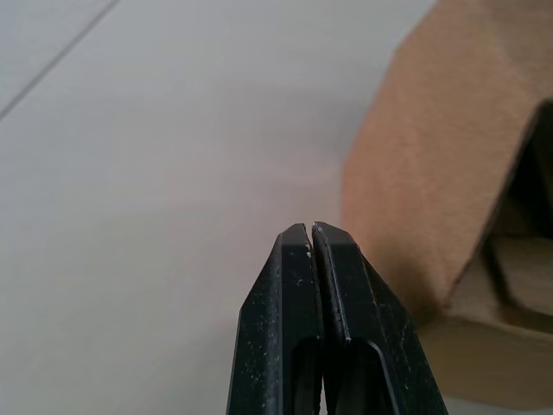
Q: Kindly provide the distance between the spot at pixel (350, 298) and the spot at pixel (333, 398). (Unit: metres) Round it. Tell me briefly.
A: Roughly 0.02 metres in a straight line.
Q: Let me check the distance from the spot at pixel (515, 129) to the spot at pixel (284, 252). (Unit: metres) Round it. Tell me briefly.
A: Roughly 0.05 metres in a straight line.
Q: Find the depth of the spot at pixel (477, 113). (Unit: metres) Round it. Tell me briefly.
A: Estimated at 0.08 metres.
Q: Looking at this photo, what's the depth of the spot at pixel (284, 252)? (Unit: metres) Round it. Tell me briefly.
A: It's roughly 0.07 metres from the lens.
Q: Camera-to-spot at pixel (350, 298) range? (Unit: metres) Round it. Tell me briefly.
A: Its depth is about 0.06 metres.
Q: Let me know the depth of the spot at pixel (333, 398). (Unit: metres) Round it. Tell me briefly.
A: 0.06 metres or so.
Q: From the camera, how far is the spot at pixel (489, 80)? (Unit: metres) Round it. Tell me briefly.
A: The camera is 0.07 metres from the spot at pixel (489, 80).
